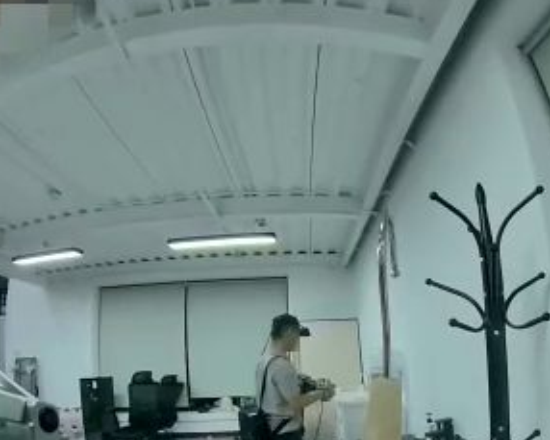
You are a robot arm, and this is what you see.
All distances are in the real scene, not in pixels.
Operator: distance the point at 258,148 and the point at 499,220
Robot: 6.6 ft
Operator: From the camera, how far is the point at 495,143?
Robot: 3.2 ft
Operator: Find the distance between the point at 124,218 and the camera.
Robot: 11.3 ft
Operator: How far back from the lens is the point at 512,406?
Robot: 2.0 ft
Operator: In this picture, how far from the camera is the point at 258,148?
Robot: 8.5 ft
